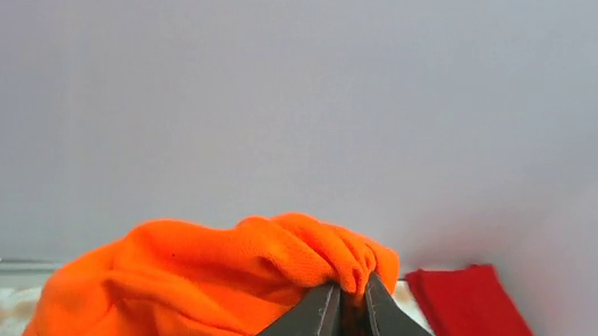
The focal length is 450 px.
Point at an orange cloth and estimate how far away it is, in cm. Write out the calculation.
Pixel: (179, 287)
Opposite edges: (43, 294), (396, 275)
Size in the image = √((396 - 43)² + (294 - 275)²) = 354 px
Physical size ≈ 10.5 cm
Distance = focal length · physical size / size in the image = 450 · 10.5 / 354 = 13.3 cm
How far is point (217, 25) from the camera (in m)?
0.418
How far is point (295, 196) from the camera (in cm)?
63.9
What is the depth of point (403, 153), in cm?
63.0
